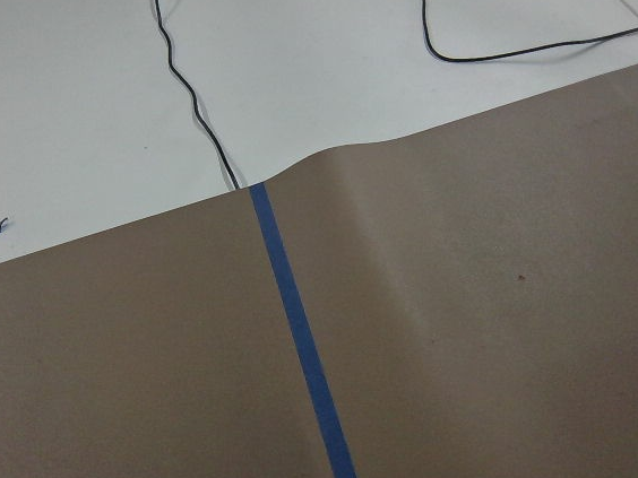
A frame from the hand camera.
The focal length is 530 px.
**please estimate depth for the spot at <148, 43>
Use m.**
About 0.595 metres from the camera.

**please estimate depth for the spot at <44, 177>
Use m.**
About 0.507 metres from the camera.

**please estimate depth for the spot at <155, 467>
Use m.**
About 0.257 metres from the camera.

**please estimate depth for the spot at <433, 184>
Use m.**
About 0.322 metres from the camera.

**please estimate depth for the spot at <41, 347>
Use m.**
About 0.298 metres from the camera.

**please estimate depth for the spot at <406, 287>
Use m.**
About 0.288 metres from the camera.

